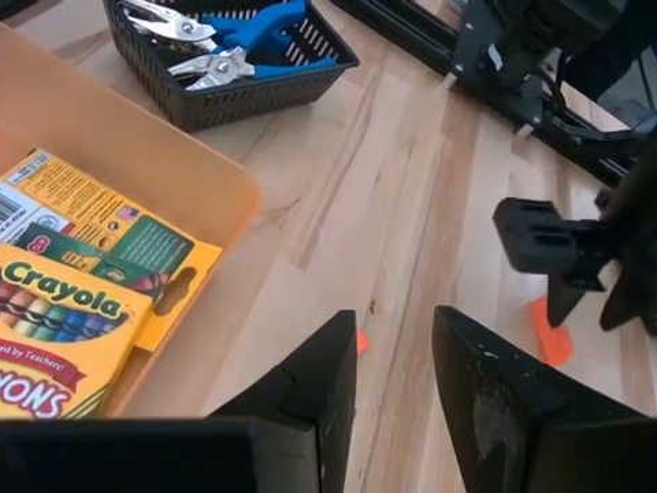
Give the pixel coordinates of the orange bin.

(214, 178)

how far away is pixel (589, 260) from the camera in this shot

25.6 centimeters

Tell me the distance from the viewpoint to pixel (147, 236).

25.8 centimeters

